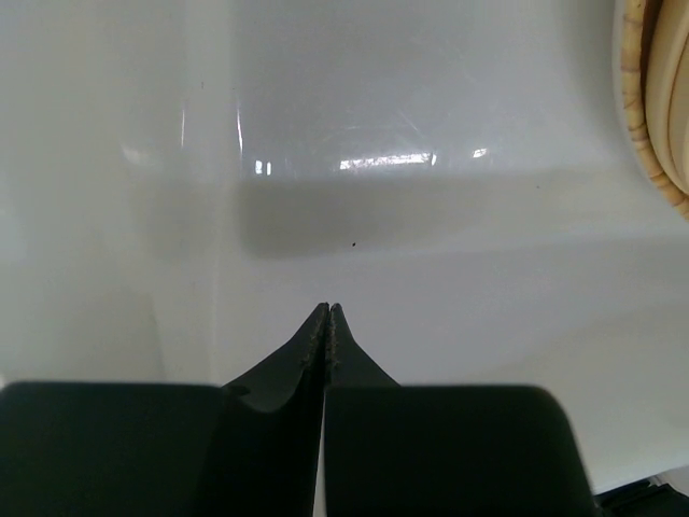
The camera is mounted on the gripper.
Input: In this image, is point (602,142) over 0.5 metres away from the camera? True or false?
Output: false
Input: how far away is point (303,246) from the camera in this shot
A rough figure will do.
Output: Maybe 21 centimetres.
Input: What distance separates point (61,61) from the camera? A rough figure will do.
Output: Around 13 centimetres.
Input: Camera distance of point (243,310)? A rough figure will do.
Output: Depth: 22 centimetres.
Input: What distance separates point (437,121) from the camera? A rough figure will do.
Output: Estimated at 18 centimetres.
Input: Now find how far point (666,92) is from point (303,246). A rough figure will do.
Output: 15 centimetres
